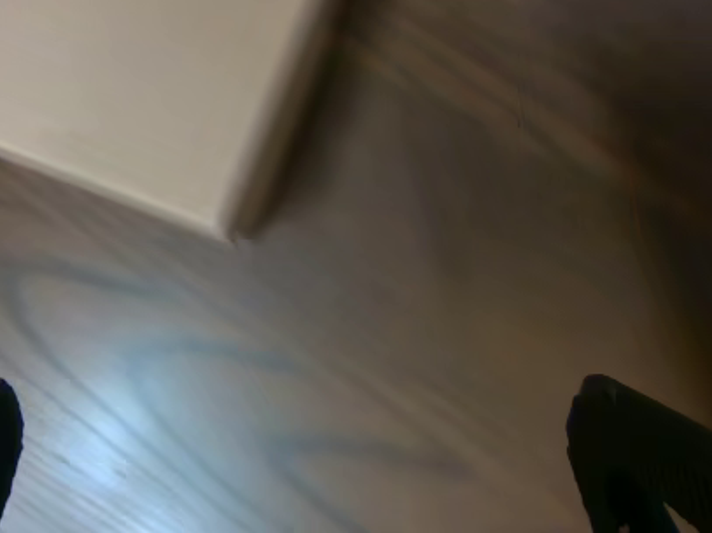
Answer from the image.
For the TCP to aim directly at the container seen at x=84, y=53, the required in-plane correction is 91 millimeters to the left and 33 millimeters up.
The gripper's remaining advance to be level with the container seen at x=84, y=53 is 185 millimeters.
